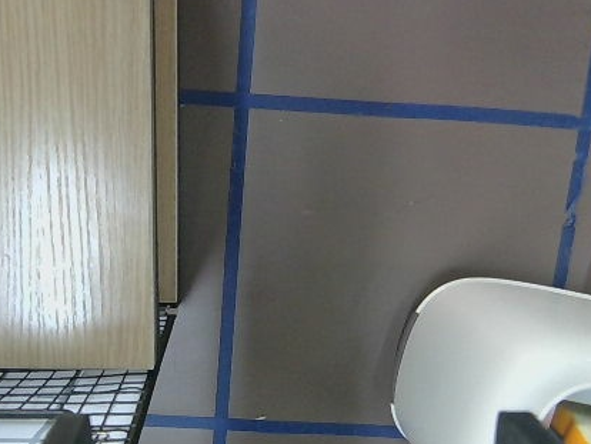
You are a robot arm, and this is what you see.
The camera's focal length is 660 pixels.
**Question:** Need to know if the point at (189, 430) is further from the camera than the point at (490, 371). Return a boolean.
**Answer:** True

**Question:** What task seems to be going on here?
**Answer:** Unclear, perhaps handling items on a tabletop.

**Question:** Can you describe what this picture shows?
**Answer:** A view of a brownish-grey surface marked with a grid of blue tape, with a light wood-grain panel and a black wire rack on the left and a smooth white curved object with something colourful by it at the lower right.

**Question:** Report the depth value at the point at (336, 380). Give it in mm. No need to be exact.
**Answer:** 486 mm

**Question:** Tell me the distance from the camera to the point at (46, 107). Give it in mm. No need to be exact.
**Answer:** 354 mm

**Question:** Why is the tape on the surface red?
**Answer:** The tape isn't red; it is blue.

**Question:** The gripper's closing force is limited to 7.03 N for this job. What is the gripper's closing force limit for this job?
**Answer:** The closing force limit is 7.03 N.

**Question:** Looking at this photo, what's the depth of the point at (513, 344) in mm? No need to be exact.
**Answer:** 356 mm

